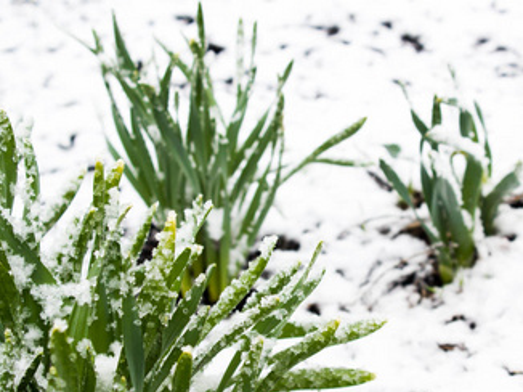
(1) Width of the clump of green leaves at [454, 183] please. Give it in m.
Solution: 0.100 m
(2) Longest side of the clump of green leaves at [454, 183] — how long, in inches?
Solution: 5.7 in end to end.
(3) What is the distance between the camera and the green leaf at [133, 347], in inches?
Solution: The depth is 21.1 in.
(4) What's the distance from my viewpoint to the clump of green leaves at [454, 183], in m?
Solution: Its depth is about 0.829 m.
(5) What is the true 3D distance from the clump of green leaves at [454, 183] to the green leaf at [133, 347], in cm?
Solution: 36.6 cm or so.
